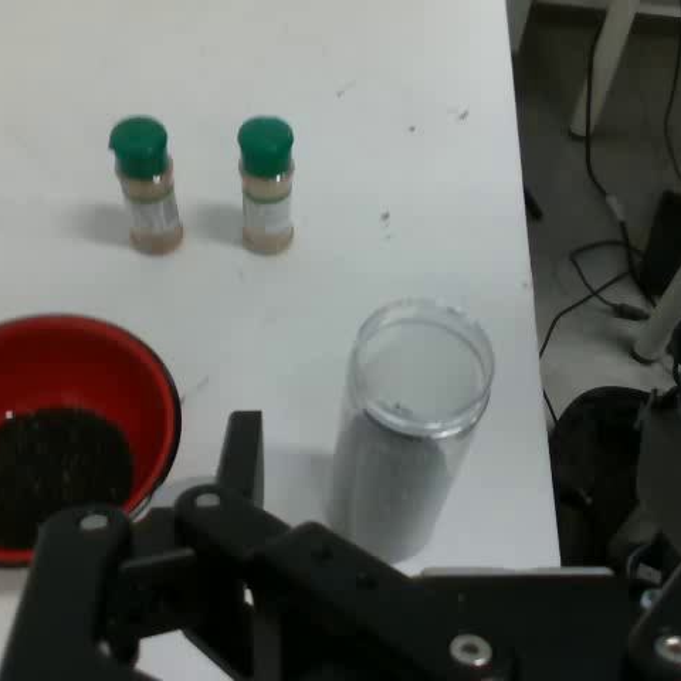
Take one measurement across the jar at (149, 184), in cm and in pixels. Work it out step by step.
True size ≈ 3.3 cm
Endpoints: (122, 190), (172, 180)
Size in pixels = √((172 − 122)² + (190 − 180)²) = 51 px
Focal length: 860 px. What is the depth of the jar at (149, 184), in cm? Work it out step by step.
Distance from the camera = focal length × true size ÷ size in pixels = 860 × 3.3 ÷ 51 = 55.6 cm
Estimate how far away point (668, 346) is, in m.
1.21
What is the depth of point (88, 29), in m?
0.75
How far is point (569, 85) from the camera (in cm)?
152.9
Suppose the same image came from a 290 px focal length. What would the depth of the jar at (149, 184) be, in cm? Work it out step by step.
Distance from the camera = focal length × true size ÷ size in pixels = 290 × 3.3 ÷ 51 = 18.8 cm
